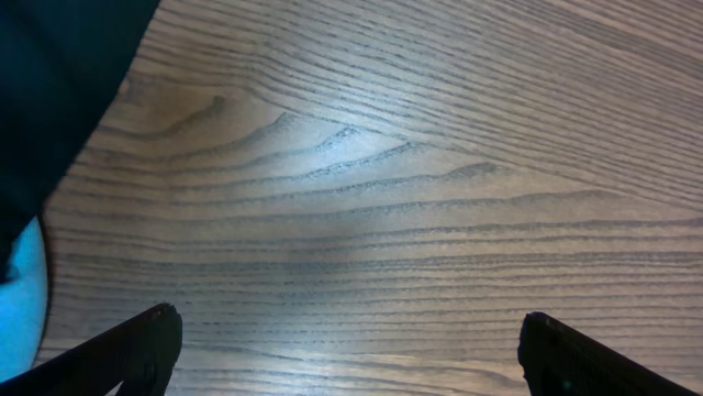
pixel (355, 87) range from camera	176 millimeters
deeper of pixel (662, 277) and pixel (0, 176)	pixel (662, 277)
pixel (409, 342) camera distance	206 millimeters
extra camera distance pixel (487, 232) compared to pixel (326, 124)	32 millimeters
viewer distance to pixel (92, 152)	153 millimeters
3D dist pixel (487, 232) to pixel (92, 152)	202 millimeters
